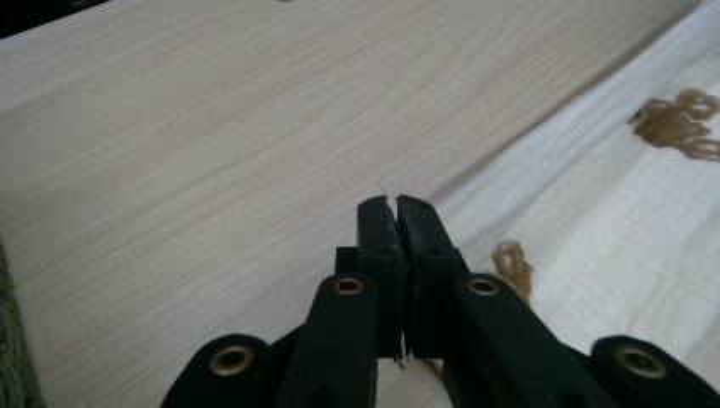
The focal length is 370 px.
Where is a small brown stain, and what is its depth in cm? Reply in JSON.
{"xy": [513, 267], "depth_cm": 17.5}
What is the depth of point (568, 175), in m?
0.202
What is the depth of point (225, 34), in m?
0.285
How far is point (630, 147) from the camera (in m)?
0.211
